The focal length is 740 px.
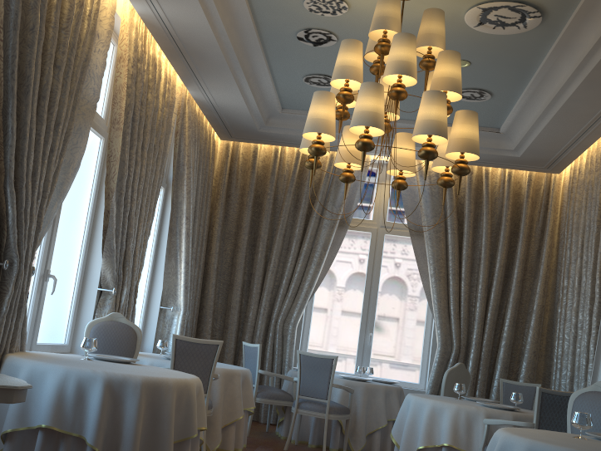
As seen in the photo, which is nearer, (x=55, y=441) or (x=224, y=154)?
(x=55, y=441)

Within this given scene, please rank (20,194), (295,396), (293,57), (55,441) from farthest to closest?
(295,396)
(293,57)
(20,194)
(55,441)

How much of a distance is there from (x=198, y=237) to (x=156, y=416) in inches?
216

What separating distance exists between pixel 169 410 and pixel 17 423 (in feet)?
3.19

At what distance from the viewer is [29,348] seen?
631cm

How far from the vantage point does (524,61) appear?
767 cm

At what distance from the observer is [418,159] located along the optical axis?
10870 millimetres

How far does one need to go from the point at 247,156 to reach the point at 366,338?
328 centimetres

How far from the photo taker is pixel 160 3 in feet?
22.0

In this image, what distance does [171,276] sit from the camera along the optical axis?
380 inches

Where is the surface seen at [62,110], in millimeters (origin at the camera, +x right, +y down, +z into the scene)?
(-1854, -896, 5653)

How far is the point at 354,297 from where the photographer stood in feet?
57.4

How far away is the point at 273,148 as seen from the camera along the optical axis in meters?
11.2

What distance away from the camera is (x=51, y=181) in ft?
18.1

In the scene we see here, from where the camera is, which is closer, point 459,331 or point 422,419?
point 422,419

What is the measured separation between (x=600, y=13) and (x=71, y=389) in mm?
5167

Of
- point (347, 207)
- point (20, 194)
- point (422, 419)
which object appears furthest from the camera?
point (347, 207)

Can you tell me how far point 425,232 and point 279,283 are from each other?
2224 mm

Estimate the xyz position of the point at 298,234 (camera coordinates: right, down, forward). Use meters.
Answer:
(-0.03, 0.13, 10.84)

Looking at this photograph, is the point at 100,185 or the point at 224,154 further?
the point at 224,154

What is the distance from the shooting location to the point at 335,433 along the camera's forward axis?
871 centimetres

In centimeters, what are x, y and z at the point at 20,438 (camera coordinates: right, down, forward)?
(-181, 138, 467)

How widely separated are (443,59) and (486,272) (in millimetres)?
5315
